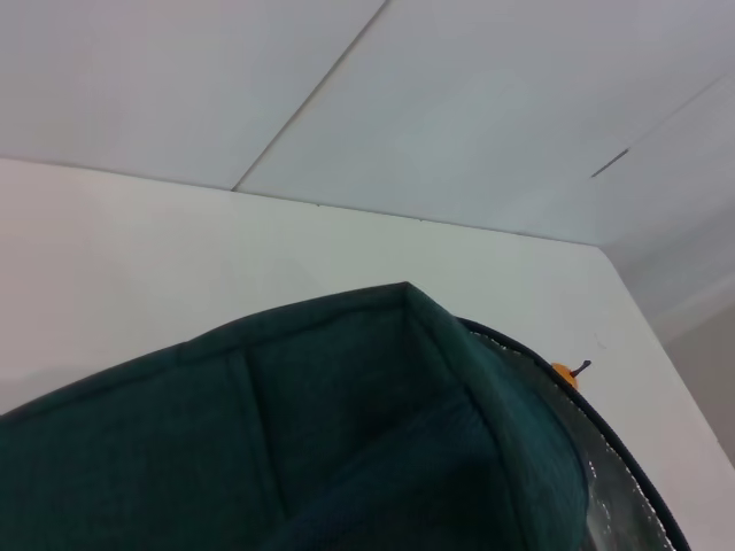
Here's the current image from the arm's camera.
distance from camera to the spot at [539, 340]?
70.2 cm
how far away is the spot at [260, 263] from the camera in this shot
49.9 cm
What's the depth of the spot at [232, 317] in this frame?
45.5 cm
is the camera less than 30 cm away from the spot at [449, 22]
no
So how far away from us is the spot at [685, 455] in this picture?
77.6 cm
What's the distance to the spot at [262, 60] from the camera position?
41.0 cm
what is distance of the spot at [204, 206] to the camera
49.4 cm
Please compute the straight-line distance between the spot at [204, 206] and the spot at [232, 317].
9.0 cm
